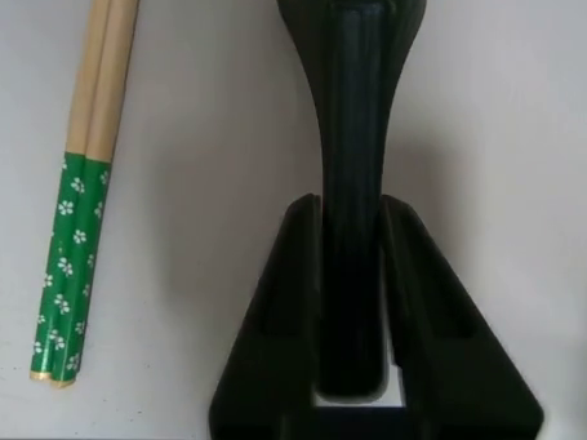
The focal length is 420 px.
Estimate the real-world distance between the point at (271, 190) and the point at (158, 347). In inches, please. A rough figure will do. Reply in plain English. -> From the point at (271, 190) to the point at (158, 347) it is 3 inches.
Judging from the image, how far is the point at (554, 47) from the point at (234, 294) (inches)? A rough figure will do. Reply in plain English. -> The segment joining the point at (554, 47) and the point at (234, 294) has a length of 6 inches.
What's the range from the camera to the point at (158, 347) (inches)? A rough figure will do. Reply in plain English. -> The range from the camera to the point at (158, 347) is 6 inches.
